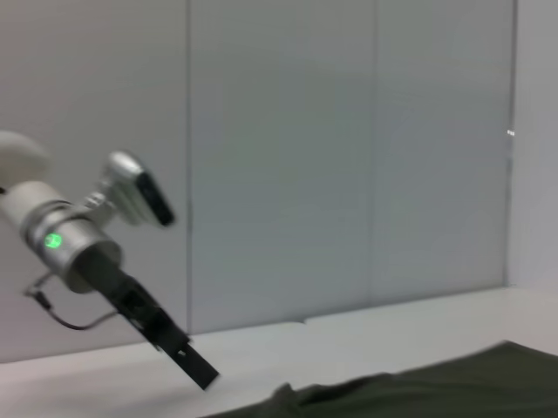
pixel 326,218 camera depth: 103.2 cm
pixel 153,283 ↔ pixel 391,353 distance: 39.0 cm
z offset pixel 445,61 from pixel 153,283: 29.8 cm
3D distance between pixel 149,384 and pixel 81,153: 35.6 cm
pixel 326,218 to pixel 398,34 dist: 41.0 cm
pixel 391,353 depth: 78.6 cm
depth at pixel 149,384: 67.5 cm
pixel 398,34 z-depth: 109.0 cm
